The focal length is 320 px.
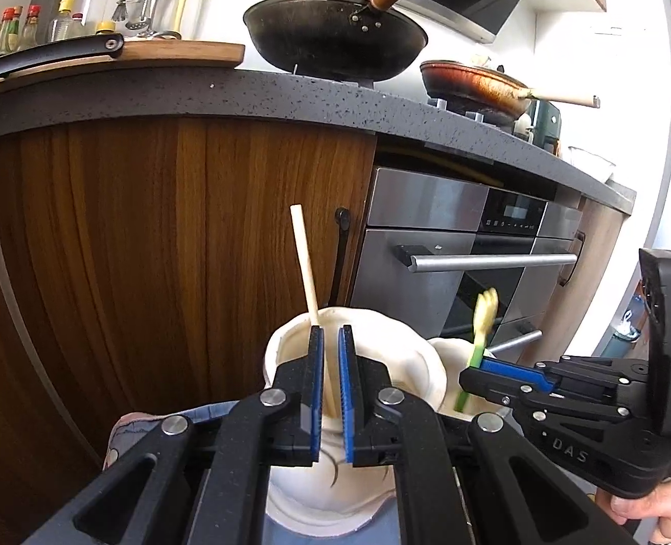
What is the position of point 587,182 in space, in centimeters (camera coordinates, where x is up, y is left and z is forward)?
(18.6, -54.4, 49.2)

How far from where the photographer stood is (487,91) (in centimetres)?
57.7

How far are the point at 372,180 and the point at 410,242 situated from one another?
0.109 metres

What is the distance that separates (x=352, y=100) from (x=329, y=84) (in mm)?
28

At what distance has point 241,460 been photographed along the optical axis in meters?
0.057

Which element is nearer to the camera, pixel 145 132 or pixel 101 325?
pixel 145 132

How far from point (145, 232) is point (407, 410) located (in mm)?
314

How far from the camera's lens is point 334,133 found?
12.26 inches

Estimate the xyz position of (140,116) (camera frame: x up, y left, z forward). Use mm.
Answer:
(142, 179, 222)

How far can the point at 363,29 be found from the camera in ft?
1.231

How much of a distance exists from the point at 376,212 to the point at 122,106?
30.4 cm

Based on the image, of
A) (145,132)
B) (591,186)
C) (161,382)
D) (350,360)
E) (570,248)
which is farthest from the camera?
(570,248)

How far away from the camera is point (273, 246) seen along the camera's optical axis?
0.351m

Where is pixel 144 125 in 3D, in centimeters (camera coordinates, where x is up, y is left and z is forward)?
(13.9, 18.2, 23.5)

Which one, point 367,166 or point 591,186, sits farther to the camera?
point 591,186

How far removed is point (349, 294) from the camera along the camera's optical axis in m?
0.422

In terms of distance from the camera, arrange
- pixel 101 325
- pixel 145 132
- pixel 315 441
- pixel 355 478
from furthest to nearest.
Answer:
1. pixel 101 325
2. pixel 145 132
3. pixel 355 478
4. pixel 315 441

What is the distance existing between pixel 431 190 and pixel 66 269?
1.533 ft

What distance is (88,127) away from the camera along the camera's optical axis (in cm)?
21.0

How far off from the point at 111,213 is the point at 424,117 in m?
0.352

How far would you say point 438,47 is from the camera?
0.821 meters

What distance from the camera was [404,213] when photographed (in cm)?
39.4
